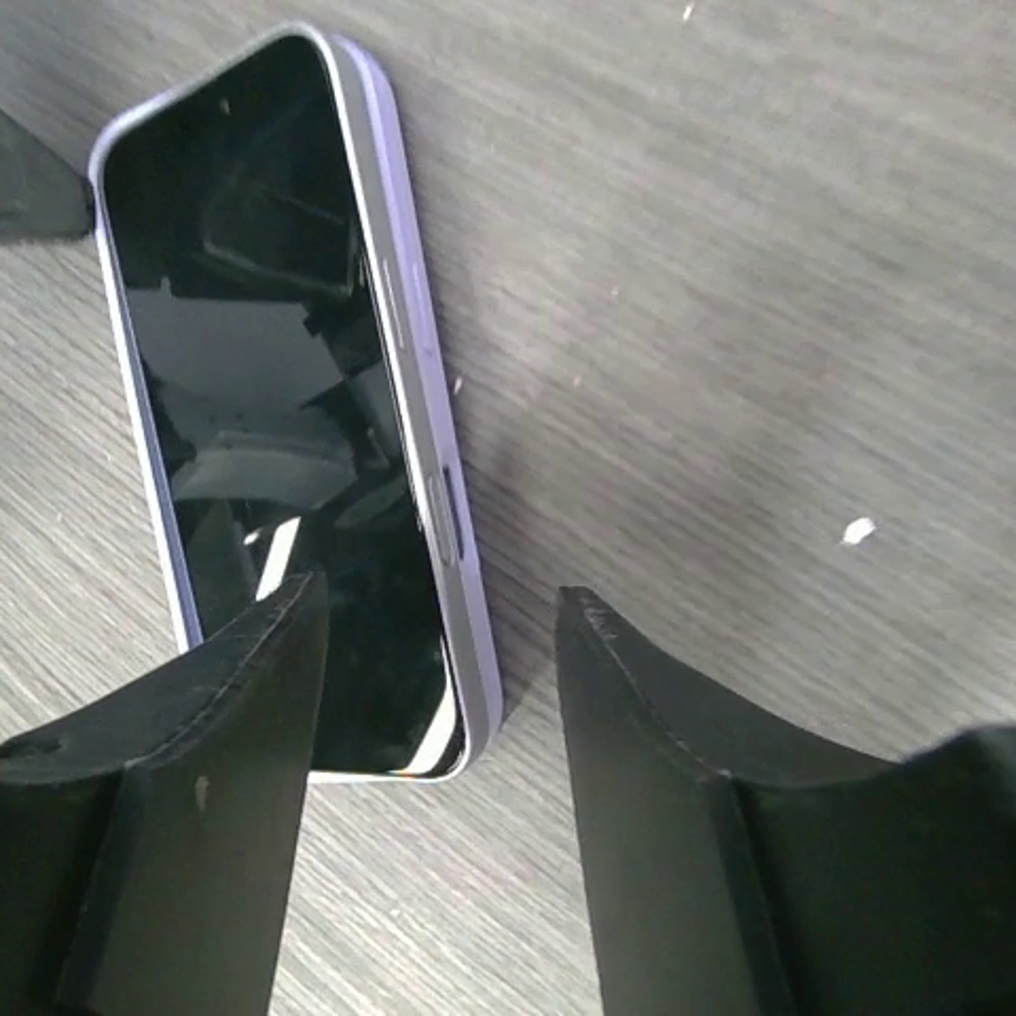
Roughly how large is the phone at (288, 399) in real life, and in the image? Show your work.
Real size: about 15.0 cm
Edges: (226, 65), (359, 778)
Size in pixels = sqrt((359 - 226)^2 + (778 - 65)^2) = 725 px
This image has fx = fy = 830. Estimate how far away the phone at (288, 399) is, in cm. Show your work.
Depth = focal length * real size / size in pixels = 830 * 15.0 / 725 = 17.2 cm
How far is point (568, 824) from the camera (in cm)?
17.4
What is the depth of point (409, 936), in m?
0.194
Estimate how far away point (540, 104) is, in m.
0.156
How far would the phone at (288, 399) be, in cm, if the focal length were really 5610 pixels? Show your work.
Depth = focal length * real size / size in pixels = 5610 * 15.0 / 725 = 116.1 cm
